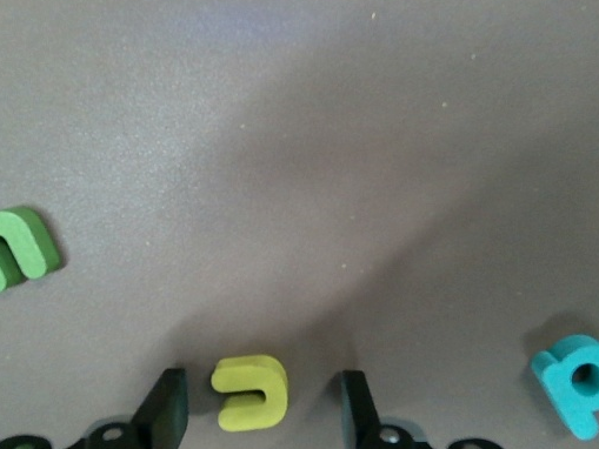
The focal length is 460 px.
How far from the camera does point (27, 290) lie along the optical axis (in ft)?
0.502

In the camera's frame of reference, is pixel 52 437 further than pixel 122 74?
Yes

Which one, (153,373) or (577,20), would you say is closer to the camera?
(577,20)

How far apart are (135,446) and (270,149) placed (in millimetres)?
90

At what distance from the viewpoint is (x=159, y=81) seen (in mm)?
141

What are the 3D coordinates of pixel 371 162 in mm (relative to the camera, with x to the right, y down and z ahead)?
(23, -19, 144)

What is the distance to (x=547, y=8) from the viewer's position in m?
0.135

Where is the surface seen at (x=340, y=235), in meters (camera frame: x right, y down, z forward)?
(0.013, 0.004, 0.148)

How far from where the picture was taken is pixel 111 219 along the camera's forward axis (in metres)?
0.149

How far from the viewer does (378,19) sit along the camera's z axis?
13.7 cm

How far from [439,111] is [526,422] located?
0.112 metres

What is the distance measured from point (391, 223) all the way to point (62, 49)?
0.116 metres

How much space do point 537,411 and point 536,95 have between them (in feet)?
0.352

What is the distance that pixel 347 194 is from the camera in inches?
5.74

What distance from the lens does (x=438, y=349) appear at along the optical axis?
0.505ft

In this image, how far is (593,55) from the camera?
13.7 centimetres

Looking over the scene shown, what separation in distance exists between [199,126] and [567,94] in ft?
0.374

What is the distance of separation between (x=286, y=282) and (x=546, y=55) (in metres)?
0.107

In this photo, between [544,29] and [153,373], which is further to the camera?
[153,373]

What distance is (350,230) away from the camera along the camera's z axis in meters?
0.148

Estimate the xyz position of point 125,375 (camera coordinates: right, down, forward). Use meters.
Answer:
(-0.061, 0.053, 0.158)
